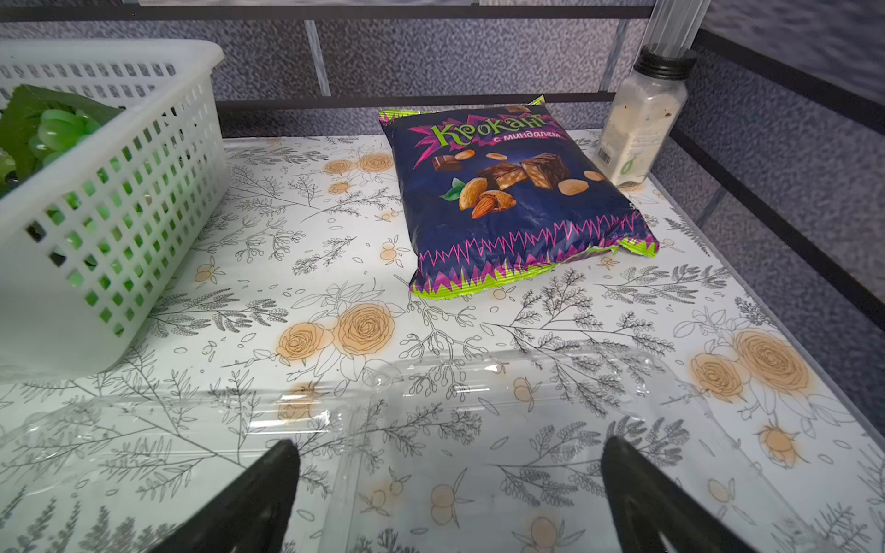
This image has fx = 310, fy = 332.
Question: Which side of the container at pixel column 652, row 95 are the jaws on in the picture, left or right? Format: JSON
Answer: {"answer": "left"}

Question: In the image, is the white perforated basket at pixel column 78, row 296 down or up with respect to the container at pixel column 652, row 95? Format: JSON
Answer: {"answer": "down"}

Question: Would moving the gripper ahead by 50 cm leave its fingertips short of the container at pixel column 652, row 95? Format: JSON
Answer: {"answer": false}

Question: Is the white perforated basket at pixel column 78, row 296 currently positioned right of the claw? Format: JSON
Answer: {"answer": false}

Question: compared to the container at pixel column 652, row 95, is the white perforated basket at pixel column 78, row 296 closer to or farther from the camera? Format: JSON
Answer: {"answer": "closer"}

